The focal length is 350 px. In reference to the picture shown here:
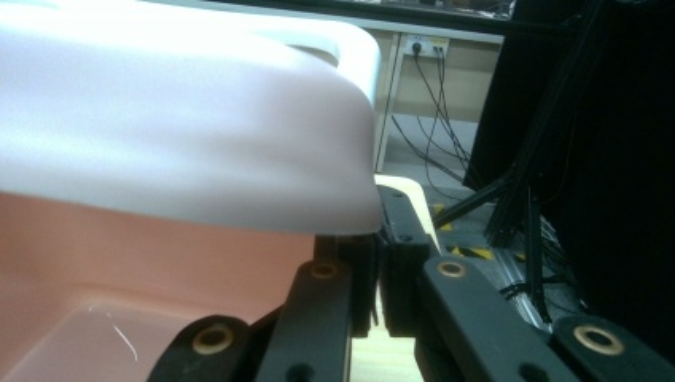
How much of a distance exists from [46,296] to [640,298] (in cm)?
118.0

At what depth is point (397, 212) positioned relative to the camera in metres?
0.09

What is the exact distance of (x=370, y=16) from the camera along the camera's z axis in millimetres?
956

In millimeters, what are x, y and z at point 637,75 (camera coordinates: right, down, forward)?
(800, -308, 914)

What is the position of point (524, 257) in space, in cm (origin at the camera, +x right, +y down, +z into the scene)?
(69.3, 24.4, 127.1)

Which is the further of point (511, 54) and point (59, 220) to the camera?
point (511, 54)

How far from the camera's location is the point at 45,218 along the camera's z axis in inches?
8.67

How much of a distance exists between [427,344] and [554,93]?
119.6 cm

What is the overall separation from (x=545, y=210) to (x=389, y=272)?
1.41 m

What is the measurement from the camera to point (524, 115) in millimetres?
1169

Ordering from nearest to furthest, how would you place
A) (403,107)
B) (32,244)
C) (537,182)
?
(32,244) < (537,182) < (403,107)

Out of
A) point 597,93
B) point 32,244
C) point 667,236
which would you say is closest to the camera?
point 32,244

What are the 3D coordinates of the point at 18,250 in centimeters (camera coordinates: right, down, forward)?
(-20.2, 3.8, 21.7)

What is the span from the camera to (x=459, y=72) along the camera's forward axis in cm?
140.8

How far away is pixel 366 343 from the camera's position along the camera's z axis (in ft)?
0.88

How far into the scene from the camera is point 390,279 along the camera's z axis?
0.255 ft

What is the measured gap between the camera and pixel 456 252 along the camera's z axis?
4.146 ft

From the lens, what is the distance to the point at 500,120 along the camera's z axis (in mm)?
1207

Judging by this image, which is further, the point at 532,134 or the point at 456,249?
the point at 456,249

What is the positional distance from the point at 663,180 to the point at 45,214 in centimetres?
115.3

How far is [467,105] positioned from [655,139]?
0.70 m

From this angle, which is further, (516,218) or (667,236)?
(516,218)

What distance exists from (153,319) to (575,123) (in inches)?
49.00
